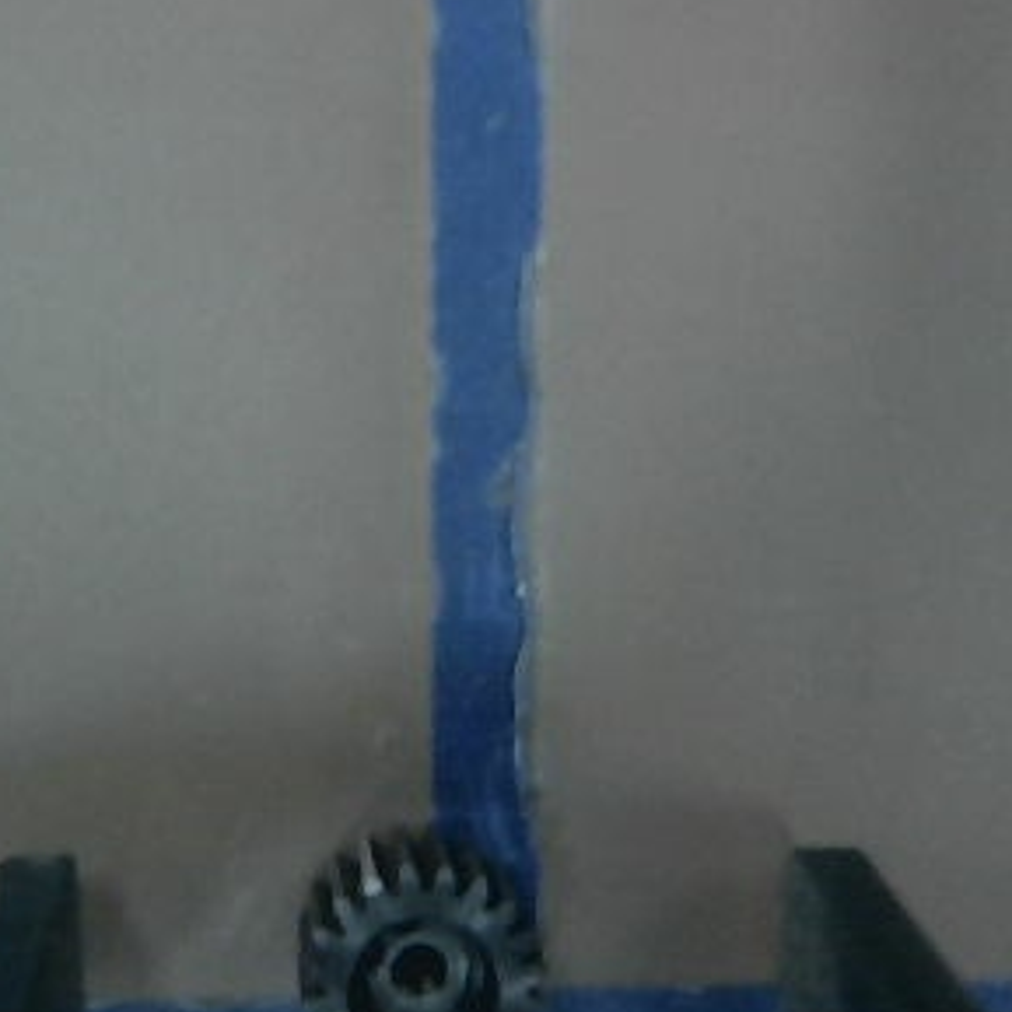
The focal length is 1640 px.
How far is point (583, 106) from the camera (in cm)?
14.8
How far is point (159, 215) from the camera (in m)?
0.150
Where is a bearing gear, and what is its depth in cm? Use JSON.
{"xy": [418, 947], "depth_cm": 15.4}
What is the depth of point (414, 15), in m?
0.147
